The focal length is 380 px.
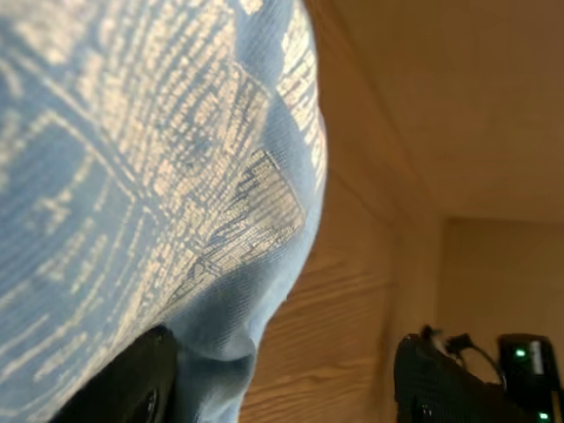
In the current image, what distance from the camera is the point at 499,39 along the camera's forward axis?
1.313ft

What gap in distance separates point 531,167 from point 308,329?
57.9 centimetres

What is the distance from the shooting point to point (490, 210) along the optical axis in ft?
3.316

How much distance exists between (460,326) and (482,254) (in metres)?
0.226

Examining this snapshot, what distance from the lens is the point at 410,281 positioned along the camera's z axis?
81.2 centimetres

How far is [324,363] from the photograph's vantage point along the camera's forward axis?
16.63 inches

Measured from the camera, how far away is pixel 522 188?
81.7 centimetres

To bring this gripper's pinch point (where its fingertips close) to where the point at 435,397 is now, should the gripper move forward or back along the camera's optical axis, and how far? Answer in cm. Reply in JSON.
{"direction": "back", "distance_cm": 2.1}

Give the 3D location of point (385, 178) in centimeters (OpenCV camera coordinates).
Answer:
(16.5, -5.3, 60.2)

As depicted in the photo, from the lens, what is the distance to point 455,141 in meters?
0.658

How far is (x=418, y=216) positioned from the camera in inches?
33.87

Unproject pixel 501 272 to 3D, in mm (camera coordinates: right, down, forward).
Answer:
(645, 178, 1106)

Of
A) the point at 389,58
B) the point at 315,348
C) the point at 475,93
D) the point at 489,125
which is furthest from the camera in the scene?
the point at 489,125

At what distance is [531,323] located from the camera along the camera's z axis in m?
1.046

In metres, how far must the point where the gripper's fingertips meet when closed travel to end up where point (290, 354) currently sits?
0.274

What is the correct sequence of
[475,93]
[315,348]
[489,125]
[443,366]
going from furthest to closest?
[489,125], [475,93], [315,348], [443,366]

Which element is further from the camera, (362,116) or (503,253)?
(503,253)

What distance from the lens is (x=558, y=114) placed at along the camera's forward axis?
52.1 cm

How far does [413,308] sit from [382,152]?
1.379 feet

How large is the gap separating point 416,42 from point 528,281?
36.70 inches

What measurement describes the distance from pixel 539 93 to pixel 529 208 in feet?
1.817

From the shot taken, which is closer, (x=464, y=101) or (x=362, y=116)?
(x=362, y=116)

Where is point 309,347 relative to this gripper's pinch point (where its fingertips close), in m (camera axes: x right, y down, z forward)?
(0.027, 0.103, 0.289)

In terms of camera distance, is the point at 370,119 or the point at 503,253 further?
the point at 503,253

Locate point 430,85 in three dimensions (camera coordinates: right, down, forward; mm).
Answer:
(200, -169, 508)

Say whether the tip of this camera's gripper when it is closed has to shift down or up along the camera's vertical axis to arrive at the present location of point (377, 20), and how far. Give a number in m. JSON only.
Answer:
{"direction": "up", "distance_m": 0.239}

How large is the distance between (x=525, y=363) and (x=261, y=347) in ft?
1.401
